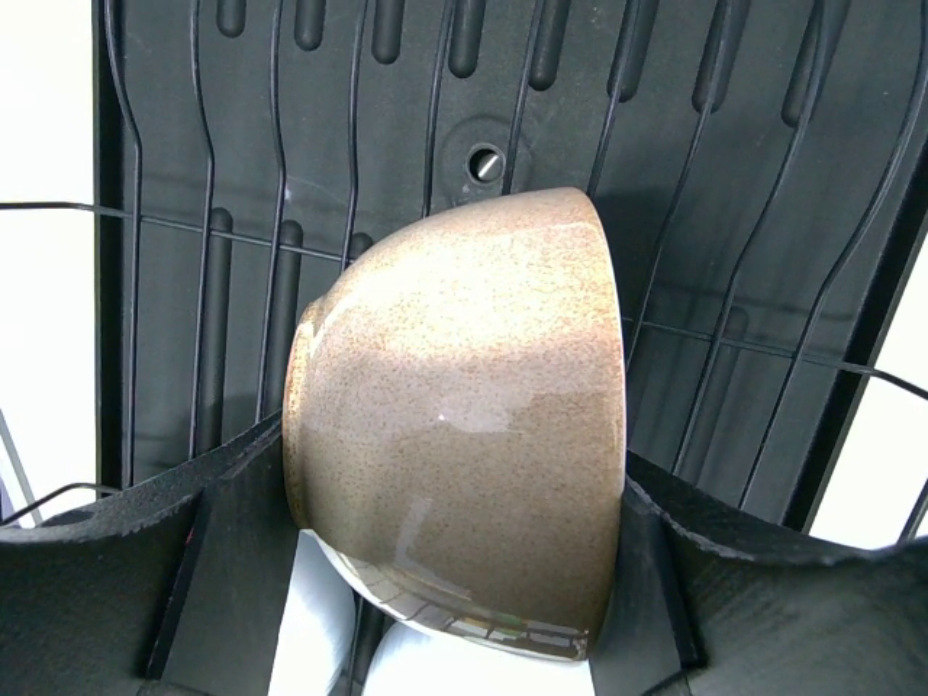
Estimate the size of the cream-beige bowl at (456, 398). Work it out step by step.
True size ≈ 8.4 cm
Opposite edges: (453, 210), (453, 634)
Apparent size = 634 - 210 = 424 px
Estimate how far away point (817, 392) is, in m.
0.21
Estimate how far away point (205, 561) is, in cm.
7.8
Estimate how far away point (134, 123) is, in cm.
21.7
